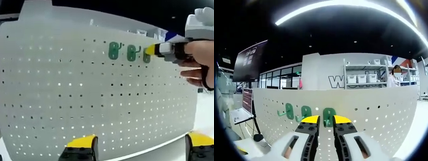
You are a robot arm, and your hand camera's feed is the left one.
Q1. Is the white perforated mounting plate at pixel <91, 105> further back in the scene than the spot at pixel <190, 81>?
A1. Yes.

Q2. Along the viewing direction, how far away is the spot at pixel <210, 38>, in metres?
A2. Around 0.16 m.

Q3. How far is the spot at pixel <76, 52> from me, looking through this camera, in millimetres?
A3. Around 280 mm.

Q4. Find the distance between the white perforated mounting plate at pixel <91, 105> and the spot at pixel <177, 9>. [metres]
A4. Around 3.16 m.

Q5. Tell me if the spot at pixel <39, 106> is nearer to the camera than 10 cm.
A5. No.

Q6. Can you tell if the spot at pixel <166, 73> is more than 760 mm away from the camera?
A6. No.

